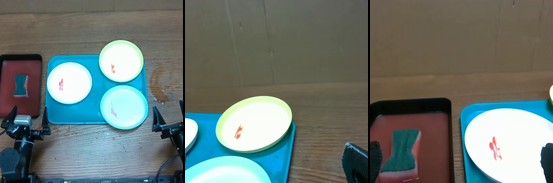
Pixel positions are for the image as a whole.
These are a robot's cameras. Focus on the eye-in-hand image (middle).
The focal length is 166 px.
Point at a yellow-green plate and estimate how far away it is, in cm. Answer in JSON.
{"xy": [253, 123], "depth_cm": 41.7}
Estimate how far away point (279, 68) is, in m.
0.63
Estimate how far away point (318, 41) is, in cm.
55.0
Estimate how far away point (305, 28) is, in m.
0.55
